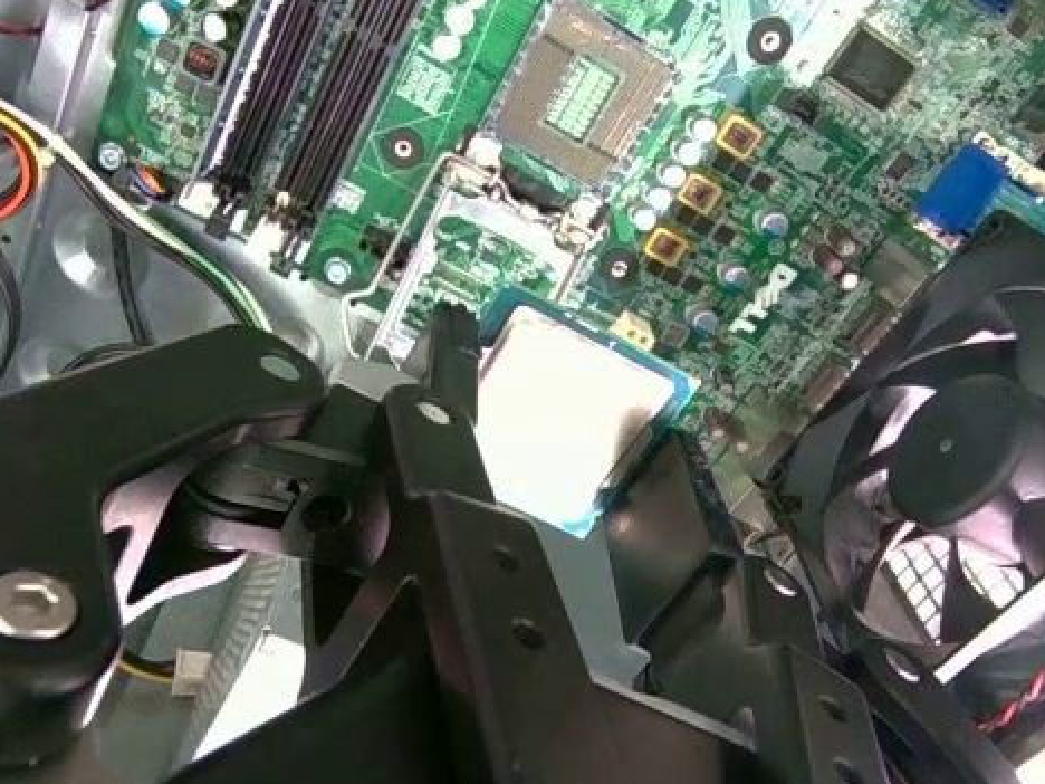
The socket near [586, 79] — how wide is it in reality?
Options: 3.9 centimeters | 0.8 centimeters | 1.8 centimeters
3.9 centimeters

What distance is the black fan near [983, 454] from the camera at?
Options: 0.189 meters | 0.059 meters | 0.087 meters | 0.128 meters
0.189 meters

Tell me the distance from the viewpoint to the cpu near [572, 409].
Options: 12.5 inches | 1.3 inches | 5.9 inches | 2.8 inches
5.9 inches

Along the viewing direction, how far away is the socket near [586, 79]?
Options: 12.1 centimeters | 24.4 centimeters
24.4 centimeters

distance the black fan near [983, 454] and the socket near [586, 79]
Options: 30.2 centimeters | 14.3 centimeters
14.3 centimeters

